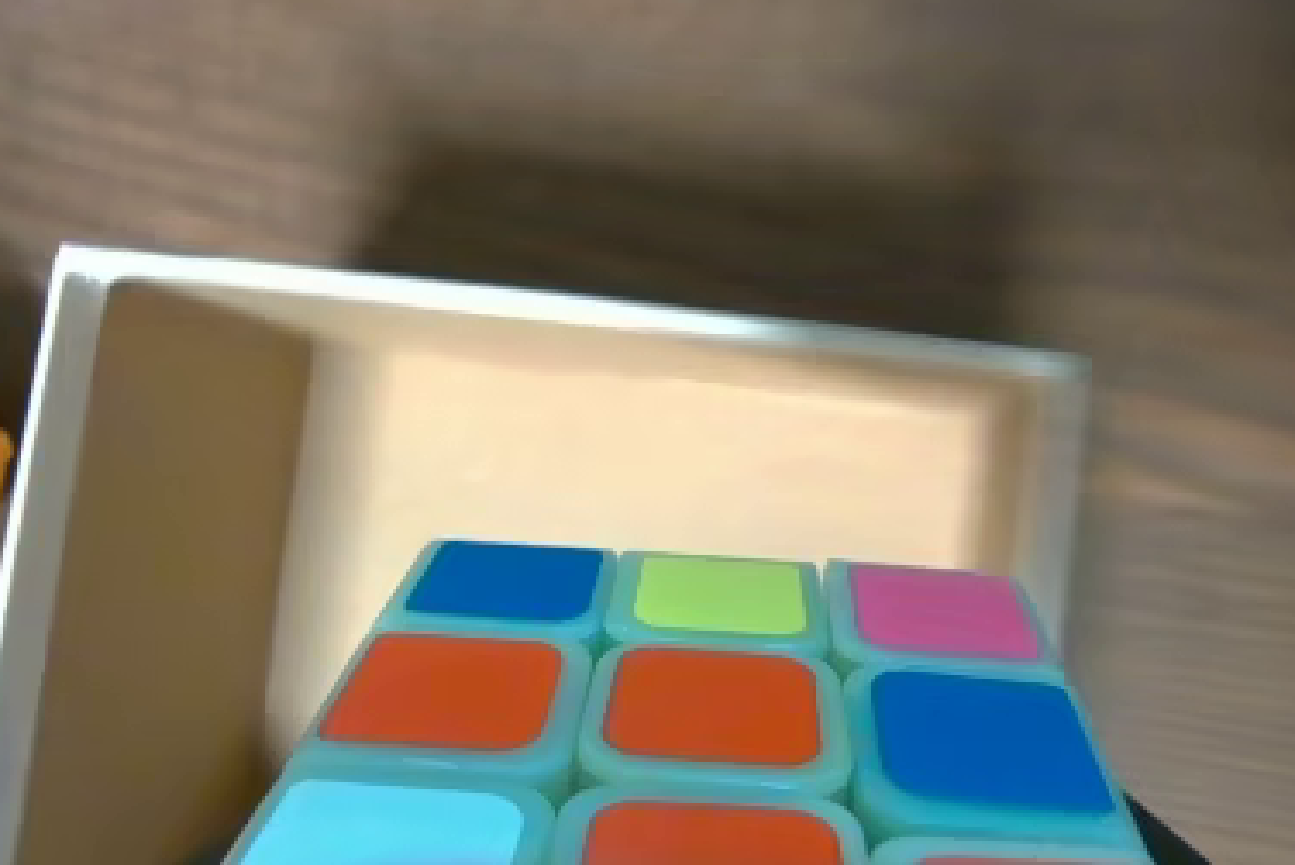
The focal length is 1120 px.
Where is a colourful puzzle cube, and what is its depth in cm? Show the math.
Pixel: (700, 715)
Edges: (586, 710), (847, 728)
Apparent span = √((847 − 586)² + (728 − 710)²) = 262 px
Real span ≈ 1.8 cm
Depth = focal length × real span / apparent span = 1120 × 1.8 / 262 = 7.7 cm
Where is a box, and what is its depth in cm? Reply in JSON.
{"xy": [297, 418], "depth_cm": 30.1}
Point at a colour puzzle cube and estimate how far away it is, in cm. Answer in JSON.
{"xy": [693, 825], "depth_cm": 6.8}
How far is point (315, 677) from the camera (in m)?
0.301
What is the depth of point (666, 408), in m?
0.292
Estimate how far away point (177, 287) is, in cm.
22.1
